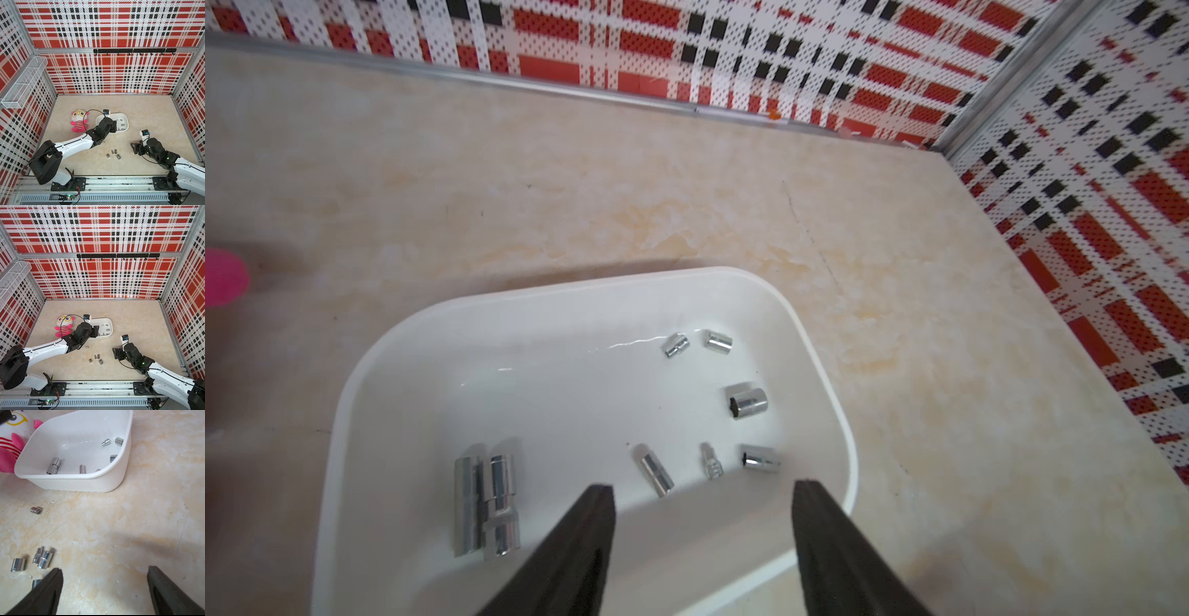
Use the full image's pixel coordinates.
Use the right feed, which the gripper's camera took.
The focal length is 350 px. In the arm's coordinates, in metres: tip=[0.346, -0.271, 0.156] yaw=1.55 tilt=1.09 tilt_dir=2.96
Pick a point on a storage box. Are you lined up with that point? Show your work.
Storage box: at (631, 280)
Spot straight below the gripper: (634, 528)
Error right in the image ≈ -0.025 m
Error up in the image ≈ 0.124 m
Image right, in the arm's axes = (cos(yaw), sin(yaw)) = (cos(1.55), sin(1.55)) = (0.021, 1.000)
Image up, in the arm's axes = (-sin(yaw), cos(yaw)) = (-1.000, 0.021)
Move = error right · image right + error up · image up = -0.025 · (0.021, 1.000) + 0.124 · (-1.000, 0.021) = (-0.125, -0.022) m
Target = tip + move = (0.346, -0.271) + (-0.125, -0.022) = (0.221, -0.293) m
Length of the move = √((-0.125)² + (-0.022)²) = 0.127 m
Lined up (within 0.02 m)? 0.127 ≥ 0.02, so no
